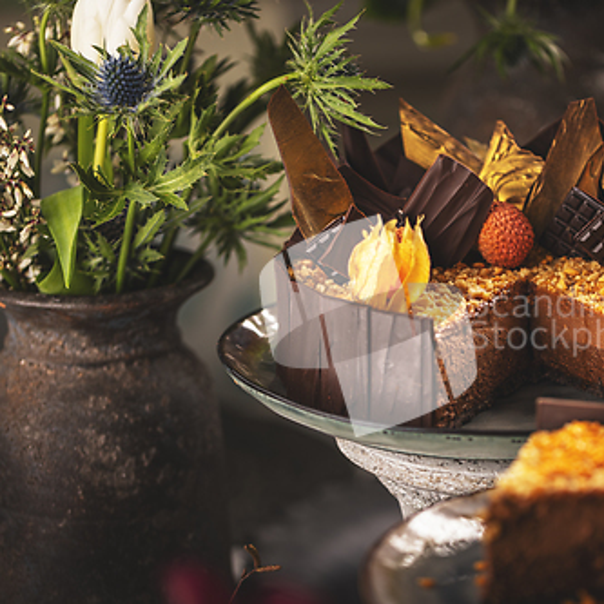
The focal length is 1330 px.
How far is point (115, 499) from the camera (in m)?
0.660
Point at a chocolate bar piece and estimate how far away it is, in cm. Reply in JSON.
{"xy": [586, 229], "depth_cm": 65.0}
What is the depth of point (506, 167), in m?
0.687
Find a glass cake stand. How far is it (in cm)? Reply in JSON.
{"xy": [447, 450], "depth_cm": 54.3}
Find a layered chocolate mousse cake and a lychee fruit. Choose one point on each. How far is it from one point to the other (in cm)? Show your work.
Layered chocolate mousse cake: pixel (506, 271), depth ≈ 66.5 cm
Lychee fruit: pixel (505, 236), depth ≈ 65.3 cm
Gap across the image ≈ 1.7 cm
Depth gap = 66.5 - 65.3 = 1.2 cm
Straight-line distance = √(gap across the image² + depth gap²) = √(1.7² + 1.2²) = 2.1 cm
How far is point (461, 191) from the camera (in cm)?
62.9
